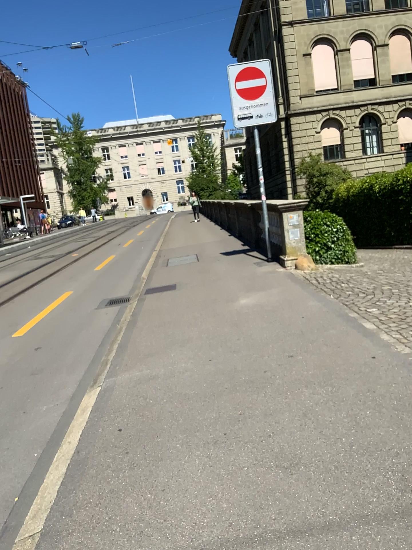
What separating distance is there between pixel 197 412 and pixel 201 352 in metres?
1.08

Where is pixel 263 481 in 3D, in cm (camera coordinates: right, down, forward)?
(28, 101, 223)

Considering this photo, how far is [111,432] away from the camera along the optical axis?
9.76 feet

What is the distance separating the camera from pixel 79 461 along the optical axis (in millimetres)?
2699

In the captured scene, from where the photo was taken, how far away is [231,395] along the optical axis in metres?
3.23

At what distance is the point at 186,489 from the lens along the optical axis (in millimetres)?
2266

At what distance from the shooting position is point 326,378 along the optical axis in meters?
3.23

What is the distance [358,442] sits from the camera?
2432 millimetres

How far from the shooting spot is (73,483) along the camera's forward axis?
2496 mm

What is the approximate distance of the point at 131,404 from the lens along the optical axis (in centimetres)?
332

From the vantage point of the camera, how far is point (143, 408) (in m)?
3.23

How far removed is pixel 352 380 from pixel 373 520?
4.32 feet

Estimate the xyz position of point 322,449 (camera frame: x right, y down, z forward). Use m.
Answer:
(0.61, 0.92, 2.42)

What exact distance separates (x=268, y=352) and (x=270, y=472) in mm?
1647

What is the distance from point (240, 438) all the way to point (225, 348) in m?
1.52

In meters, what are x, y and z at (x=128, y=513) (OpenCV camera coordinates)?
(-0.37, 1.13, 2.17)
